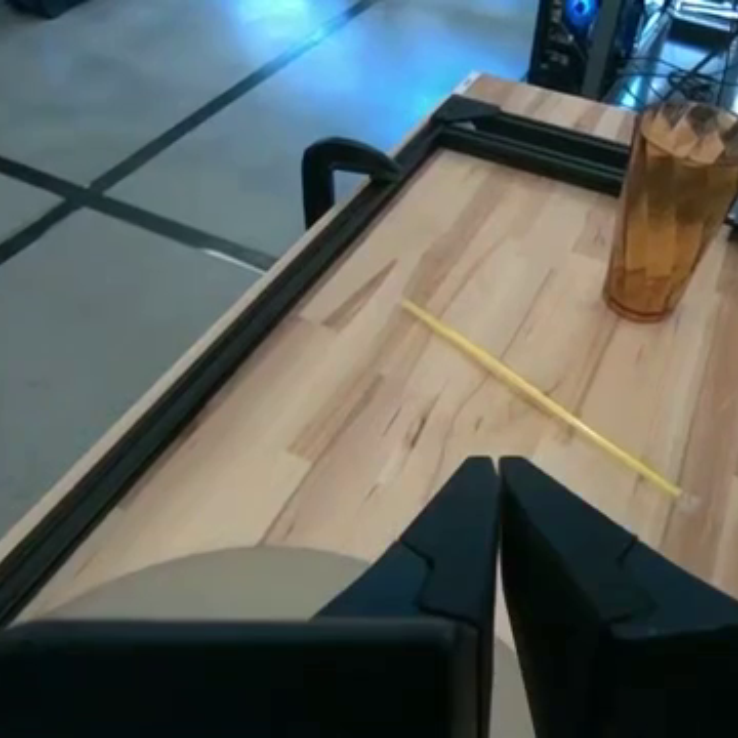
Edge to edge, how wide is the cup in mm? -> ~72 millimeters
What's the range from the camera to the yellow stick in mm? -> ~545 millimeters
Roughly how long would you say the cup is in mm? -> ~169 millimeters
